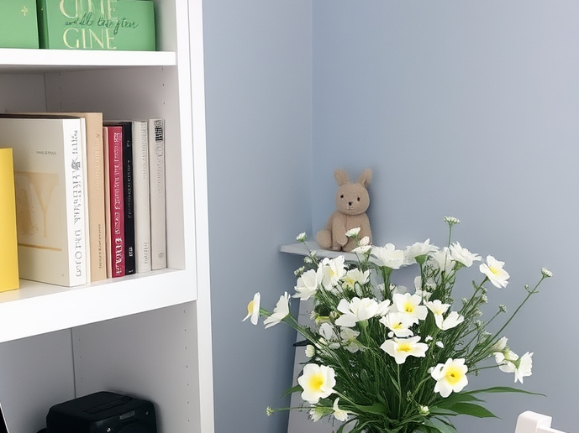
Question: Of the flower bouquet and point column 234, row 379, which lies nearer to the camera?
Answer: The flower bouquet.

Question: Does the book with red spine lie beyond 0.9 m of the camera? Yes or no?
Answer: Yes.

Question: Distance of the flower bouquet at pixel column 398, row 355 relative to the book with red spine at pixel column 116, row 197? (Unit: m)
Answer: Around 0.48 m.

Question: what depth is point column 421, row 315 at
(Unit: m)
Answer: Around 2.07 m.

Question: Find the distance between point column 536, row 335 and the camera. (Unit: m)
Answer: Around 2.51 m.

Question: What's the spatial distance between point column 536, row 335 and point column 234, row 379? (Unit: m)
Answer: Around 0.57 m.

